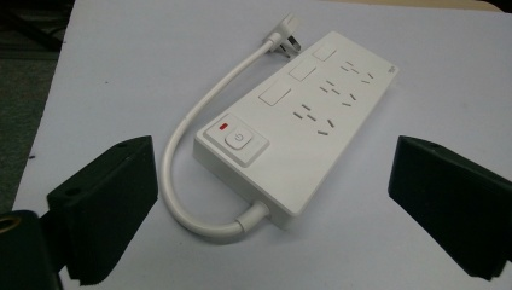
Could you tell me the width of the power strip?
About 0.083 metres.
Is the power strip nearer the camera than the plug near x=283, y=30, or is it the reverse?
The power strip is in front.
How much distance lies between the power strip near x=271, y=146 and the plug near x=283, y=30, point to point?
About 0.142 metres, straight-line.
